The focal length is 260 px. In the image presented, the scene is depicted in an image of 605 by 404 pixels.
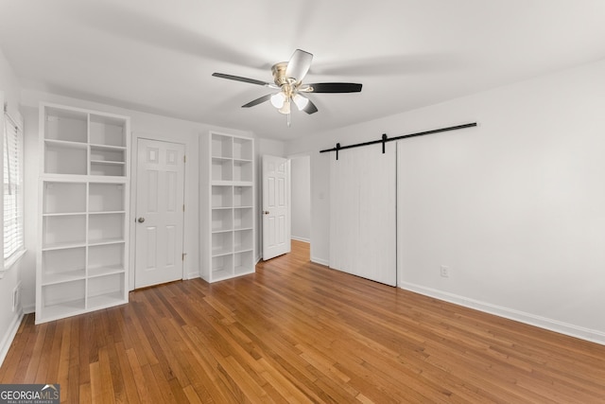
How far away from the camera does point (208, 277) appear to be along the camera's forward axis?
3.94 m

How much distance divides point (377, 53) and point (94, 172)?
3.56 m

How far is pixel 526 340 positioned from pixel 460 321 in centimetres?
52

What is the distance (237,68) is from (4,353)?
122 inches

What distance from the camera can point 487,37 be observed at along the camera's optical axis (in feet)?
6.34

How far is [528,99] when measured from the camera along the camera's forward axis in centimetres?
266

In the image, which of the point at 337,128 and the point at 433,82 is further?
the point at 337,128

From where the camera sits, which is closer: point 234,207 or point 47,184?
point 47,184

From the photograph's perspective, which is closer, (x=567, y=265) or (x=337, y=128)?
(x=567, y=265)

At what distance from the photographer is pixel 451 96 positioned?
3.10 metres

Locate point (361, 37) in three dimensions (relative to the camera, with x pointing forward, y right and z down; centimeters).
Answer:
(192, 44, -123)

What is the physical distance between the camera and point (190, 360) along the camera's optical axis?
2082 millimetres

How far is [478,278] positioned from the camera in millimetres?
3006

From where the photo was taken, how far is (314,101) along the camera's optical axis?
323 centimetres

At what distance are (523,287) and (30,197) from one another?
17.9 ft

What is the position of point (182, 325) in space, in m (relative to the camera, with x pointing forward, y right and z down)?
(2.62, -1.22, 1.26)

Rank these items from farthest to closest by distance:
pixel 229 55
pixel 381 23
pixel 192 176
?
pixel 192 176, pixel 229 55, pixel 381 23

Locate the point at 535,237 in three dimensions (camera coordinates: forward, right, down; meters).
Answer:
(2.64, 2.39, 0.37)

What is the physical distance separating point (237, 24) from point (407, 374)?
2816mm

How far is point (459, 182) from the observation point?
3.14 metres

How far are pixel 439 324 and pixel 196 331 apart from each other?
245 cm

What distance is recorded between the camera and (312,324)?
8.78 feet

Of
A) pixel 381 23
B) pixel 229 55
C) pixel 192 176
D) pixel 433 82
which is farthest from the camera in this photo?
pixel 192 176
